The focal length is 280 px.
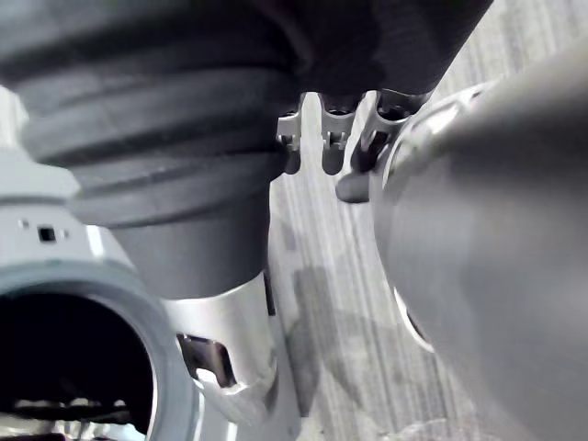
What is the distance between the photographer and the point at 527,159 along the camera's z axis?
0.081 meters

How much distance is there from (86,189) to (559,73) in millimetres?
145

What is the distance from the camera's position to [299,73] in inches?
2.58

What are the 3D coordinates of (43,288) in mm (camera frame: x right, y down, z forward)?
(-249, 57, 286)

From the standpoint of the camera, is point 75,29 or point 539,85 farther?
point 539,85

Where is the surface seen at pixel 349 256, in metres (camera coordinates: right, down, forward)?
(0.127, 0.050, 0.577)

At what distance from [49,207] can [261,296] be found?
322 mm

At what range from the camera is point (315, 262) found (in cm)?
60.7

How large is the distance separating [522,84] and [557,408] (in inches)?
4.09

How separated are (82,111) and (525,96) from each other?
0.386 ft

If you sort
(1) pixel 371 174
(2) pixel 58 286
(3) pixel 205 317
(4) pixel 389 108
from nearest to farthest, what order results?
(3) pixel 205 317
(4) pixel 389 108
(1) pixel 371 174
(2) pixel 58 286

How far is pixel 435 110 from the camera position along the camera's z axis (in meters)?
0.135

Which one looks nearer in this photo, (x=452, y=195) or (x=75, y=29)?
(x=75, y=29)

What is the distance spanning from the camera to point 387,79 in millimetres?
89

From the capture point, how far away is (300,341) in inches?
24.63

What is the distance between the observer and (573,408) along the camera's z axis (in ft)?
0.251

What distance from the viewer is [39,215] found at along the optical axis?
0.914 feet

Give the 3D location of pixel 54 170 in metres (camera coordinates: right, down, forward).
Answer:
(-0.246, -0.065, 0.296)

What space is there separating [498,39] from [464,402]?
2.076 feet

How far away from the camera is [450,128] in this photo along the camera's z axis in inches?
4.41

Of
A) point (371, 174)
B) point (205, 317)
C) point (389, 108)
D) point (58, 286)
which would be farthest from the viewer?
point (58, 286)

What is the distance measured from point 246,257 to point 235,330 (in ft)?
0.061

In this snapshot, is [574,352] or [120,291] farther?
[120,291]
